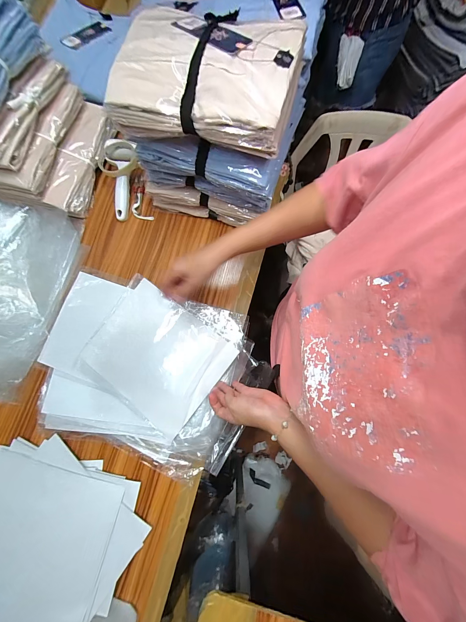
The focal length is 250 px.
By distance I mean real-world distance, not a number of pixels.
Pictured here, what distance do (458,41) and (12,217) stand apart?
1.60 metres

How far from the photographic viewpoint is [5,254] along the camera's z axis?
22.06 inches

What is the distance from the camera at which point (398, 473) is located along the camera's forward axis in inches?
6.67

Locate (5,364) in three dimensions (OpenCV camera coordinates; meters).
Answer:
(-0.429, 0.101, 0.470)

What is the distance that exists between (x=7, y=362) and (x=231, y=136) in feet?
1.84

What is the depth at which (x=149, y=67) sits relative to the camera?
1.128 ft

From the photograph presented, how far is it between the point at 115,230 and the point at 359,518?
0.66m

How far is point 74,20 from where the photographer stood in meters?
0.60

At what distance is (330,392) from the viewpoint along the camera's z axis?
0.23 metres

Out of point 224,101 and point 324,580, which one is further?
point 324,580

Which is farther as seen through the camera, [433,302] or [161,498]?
[161,498]

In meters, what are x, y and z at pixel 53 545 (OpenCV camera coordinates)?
(-0.317, 0.414, 0.439)

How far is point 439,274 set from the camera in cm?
16.9

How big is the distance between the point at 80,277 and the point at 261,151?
432 millimetres

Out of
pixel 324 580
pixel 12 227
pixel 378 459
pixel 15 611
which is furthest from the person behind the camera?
pixel 324 580

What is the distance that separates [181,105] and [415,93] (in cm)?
127.7

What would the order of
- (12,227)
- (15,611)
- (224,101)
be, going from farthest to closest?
1. (12,227)
2. (15,611)
3. (224,101)

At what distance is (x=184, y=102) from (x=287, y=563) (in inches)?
67.59

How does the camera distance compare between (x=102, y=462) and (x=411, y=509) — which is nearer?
(x=411, y=509)

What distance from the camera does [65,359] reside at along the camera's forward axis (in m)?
0.50

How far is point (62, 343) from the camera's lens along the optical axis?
501 mm

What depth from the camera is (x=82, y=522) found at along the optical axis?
0.45 m

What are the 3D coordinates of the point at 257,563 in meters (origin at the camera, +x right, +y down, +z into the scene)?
(0.110, 1.143, 1.126)
